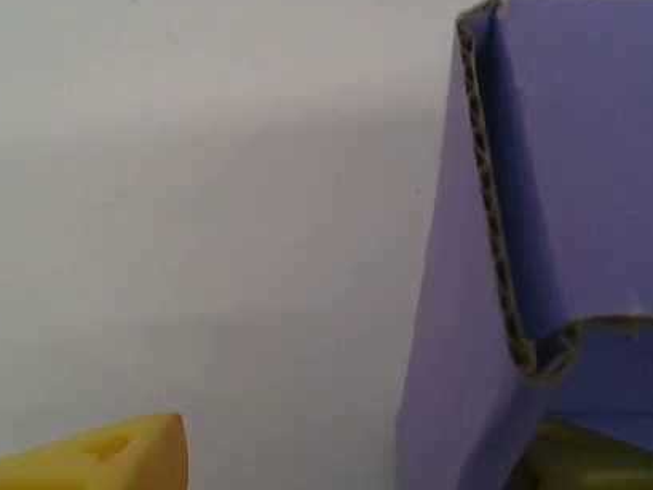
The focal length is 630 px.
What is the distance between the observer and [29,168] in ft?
0.593

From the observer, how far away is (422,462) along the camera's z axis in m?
0.101

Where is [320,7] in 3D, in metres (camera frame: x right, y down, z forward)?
(-0.002, -0.083, 0.215)

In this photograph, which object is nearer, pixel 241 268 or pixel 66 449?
pixel 66 449

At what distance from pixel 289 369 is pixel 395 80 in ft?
0.322

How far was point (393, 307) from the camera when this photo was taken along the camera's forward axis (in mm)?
154

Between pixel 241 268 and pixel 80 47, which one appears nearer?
pixel 241 268

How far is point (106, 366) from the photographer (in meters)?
0.149

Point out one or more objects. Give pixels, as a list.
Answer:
- box [652,147]

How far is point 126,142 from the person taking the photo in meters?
0.185

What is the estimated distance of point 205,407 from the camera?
0.468 ft

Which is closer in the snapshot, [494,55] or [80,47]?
[494,55]

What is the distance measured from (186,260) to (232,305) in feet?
0.061

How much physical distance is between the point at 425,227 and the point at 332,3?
0.097m

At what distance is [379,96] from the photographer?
191mm

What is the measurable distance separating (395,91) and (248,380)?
9.9 centimetres

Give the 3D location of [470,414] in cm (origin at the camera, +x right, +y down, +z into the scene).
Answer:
(1.6, 1.8, 6.9)

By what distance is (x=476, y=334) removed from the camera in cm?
6.9
